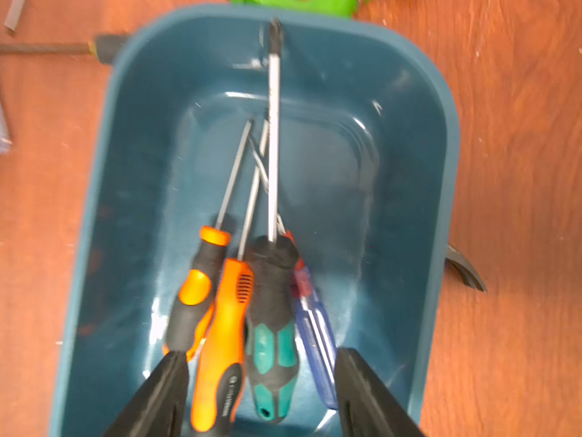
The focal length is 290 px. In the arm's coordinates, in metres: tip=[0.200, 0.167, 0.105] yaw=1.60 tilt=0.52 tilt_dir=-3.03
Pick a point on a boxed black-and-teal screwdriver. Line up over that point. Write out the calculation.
Boxed black-and-teal screwdriver: pixel (270, 335)
Going straight down, the gripper lands at: (274, 310)
Offset right in the image ≈ -0.002 m
Offset up in the image ≈ -0.013 m
Image right, in the arm's axes = (cos(yaw), sin(yaw)) = (cos(1.60), sin(1.60)) = (-0.029, 1.000)
Image up, in the arm's axes = (-sin(yaw), cos(yaw)) = (-1.000, -0.029)
Move = offset right × image right + offset up × image up = -0.002 × (-0.029, 1.000) + (-0.013) × (-1.000, -0.029) = (0.013, -0.002) m
Goal = tip + move = (0.200, 0.167) + (0.013, -0.002) = (0.213, 0.165) m
Distance to move = √(0.013² + (-0.002)²) = 0.013 m
Already lined up (within 0.02 m)? 0.013 < 0.02, so yes
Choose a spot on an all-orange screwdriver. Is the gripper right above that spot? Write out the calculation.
All-orange screwdriver: pixel (223, 352)
Going straight down, the gripper lands at: (274, 310)
Offset right in the image ≈ -0.029 m
Offset up in the image ≈ -0.021 m
Image right, in the arm's axes = (cos(yaw), sin(yaw)) = (cos(1.60), sin(1.60)) = (-0.029, 1.000)
Image up, in the arm's axes = (-sin(yaw), cos(yaw)) = (-1.000, -0.029)
Move = offset right × image right + offset up × image up = -0.029 × (-0.029, 1.000) + (-0.021) × (-1.000, -0.029) = (0.022, -0.028) m
Goal = tip + move = (0.200, 0.167) + (0.022, -0.028) = (0.222, 0.139) m
Distance to move = √(0.022² + (-0.028)²) = 0.036 m
Lined up (within 0.02 m)? 0.036 ≥ 0.02, so no
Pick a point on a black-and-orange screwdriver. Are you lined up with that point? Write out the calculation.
Black-and-orange screwdriver: pixel (194, 298)
Going straight down, the gripper lands at: (274, 310)
Offset right in the image ≈ -0.049 m
Offset up in the image ≈ 0.003 m
Image right, in the arm's axes = (cos(yaw), sin(yaw)) = (cos(1.60), sin(1.60)) = (-0.029, 1.000)
Image up, in the arm's axes = (-sin(yaw), cos(yaw)) = (-1.000, -0.029)
Move = offset right × image right + offset up × image up = -0.049 × (-0.029, 1.000) + 0.003 × (-1.000, -0.029) = (-0.002, -0.049) m
Goal = tip + move = (0.200, 0.167) + (-0.002, -0.049) = (0.198, 0.118) m
Distance to move = √((-0.002)² + (-0.049)²) = 0.049 m
Lined up (within 0.02 m)? 0.049 ≥ 0.02, so no
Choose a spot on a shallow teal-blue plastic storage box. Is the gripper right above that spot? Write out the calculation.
Shallow teal-blue plastic storage box: pixel (438, 130)
Going straight down, the gripper lands at: (274, 310)
Offset right in the image ≈ 0.075 m
Offset up in the image ≈ 0.085 m
Image right, in the arm's axes = (cos(yaw), sin(yaw)) = (cos(1.60), sin(1.60)) = (-0.029, 1.000)
Image up, in the arm's axes = (-sin(yaw), cos(yaw)) = (-1.000, -0.029)
Move = offset right × image right + offset up × image up = 0.075 × (-0.029, 1.000) + 0.085 × (-1.000, -0.029) = (-0.087, 0.073) m
Goal = tip + move = (0.200, 0.167) + (-0.087, 0.073) = (0.113, 0.240) m
Distance to move = √((-0.087)² + 0.073²) = 0.114 m
Lined up (within 0.02 m)? 0.114 ≥ 0.02, so no
